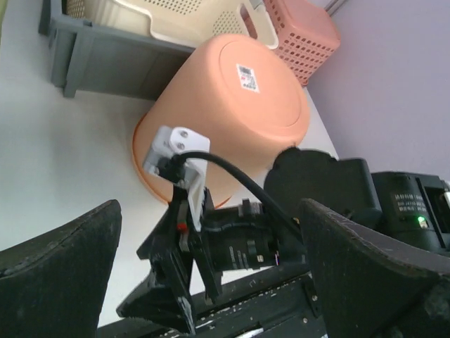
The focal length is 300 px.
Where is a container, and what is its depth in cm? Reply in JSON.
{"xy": [233, 96], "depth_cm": 38.5}
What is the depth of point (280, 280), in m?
0.62
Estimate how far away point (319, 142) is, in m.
0.92
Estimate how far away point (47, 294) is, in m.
0.08
